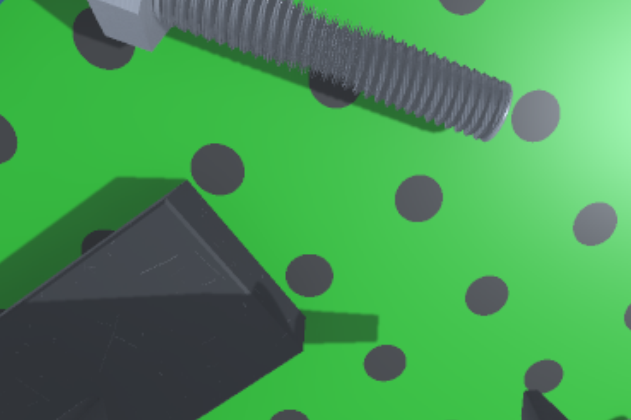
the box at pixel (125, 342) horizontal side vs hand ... left
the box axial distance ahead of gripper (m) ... 0.011
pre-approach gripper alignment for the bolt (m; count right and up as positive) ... [-0.012, 0.090]
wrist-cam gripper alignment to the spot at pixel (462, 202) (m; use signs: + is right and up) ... [0.041, 0.044]
